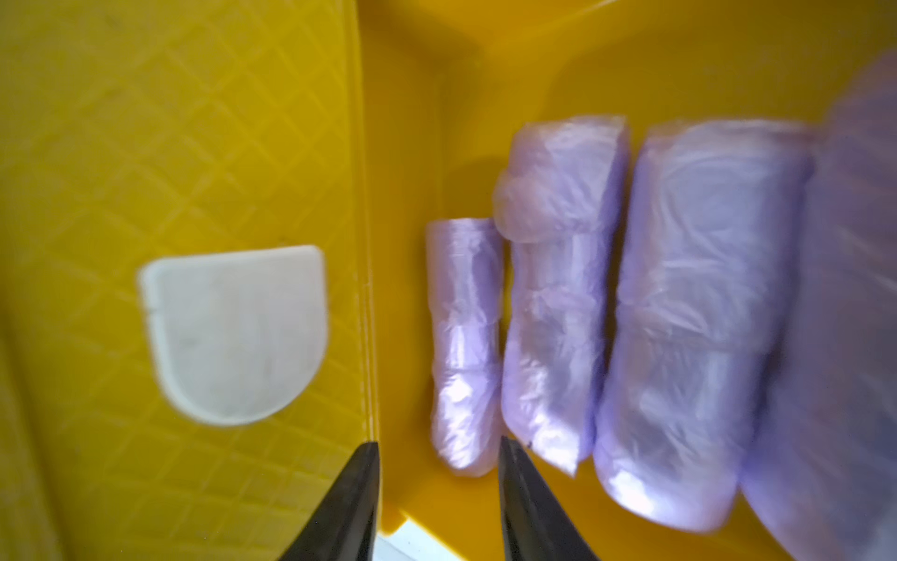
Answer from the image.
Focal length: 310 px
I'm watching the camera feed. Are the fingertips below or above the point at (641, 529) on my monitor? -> The fingertips appear above the point at (641, 529) in the shot.
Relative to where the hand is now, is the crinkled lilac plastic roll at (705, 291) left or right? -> To bring the tool in line with the crinkled lilac plastic roll at (705, 291), nudge it right.
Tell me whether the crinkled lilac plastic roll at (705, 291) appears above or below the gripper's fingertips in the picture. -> The crinkled lilac plastic roll at (705, 291) appears above the gripper's fingertips in the picture.
